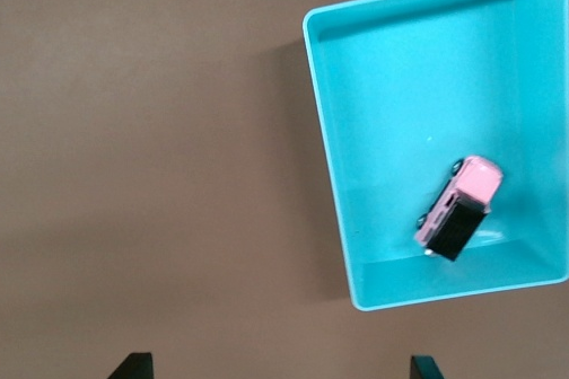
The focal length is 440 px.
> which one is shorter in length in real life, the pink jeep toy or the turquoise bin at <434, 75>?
The pink jeep toy
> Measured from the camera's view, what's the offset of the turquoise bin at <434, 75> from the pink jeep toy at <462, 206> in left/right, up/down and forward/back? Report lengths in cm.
Left by 2.2 cm, up by 15.5 cm, forward by 3.2 cm
